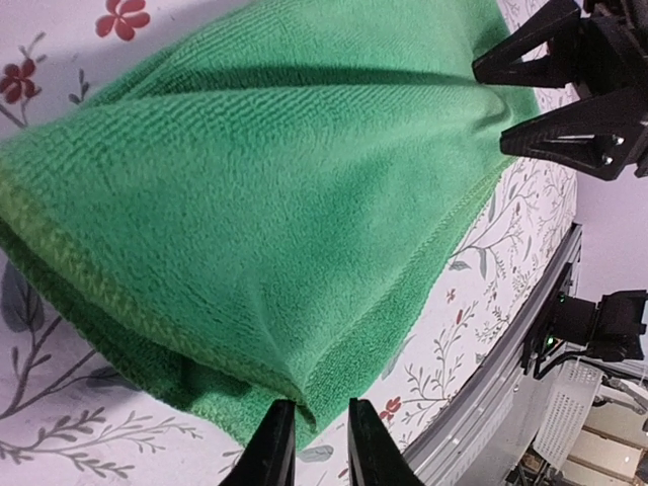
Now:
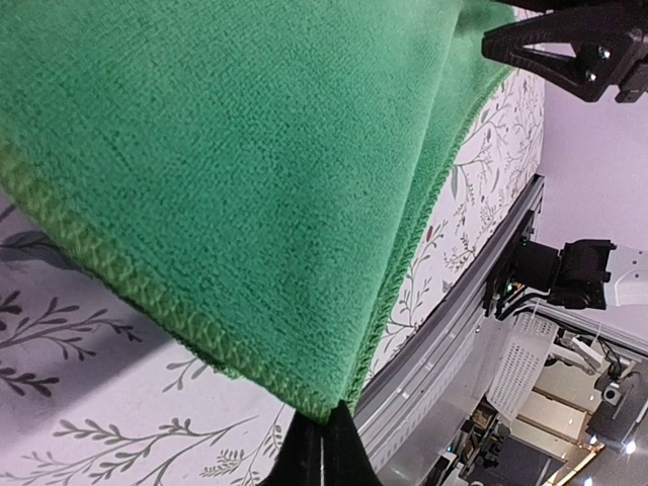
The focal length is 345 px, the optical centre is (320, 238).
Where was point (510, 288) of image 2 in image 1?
[551, 341]
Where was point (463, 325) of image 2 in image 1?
[500, 386]
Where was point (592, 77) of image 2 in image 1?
[609, 160]
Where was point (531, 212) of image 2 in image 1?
[568, 264]
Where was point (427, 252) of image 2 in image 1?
[458, 333]
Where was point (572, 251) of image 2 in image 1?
[609, 304]
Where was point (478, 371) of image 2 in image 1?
[521, 423]
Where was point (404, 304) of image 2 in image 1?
[436, 382]
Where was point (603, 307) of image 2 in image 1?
[641, 357]
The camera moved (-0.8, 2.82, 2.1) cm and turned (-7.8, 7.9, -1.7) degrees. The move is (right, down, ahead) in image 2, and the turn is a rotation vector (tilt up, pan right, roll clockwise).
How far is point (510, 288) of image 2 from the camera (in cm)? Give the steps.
In image 1: (551, 341)
Lens distortion: too large to triangulate
Estimated depth ≈ 41.7 cm
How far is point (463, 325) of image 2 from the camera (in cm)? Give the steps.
In image 1: (500, 386)
Lens distortion: too large to triangulate
Estimated depth ≈ 34.8 cm
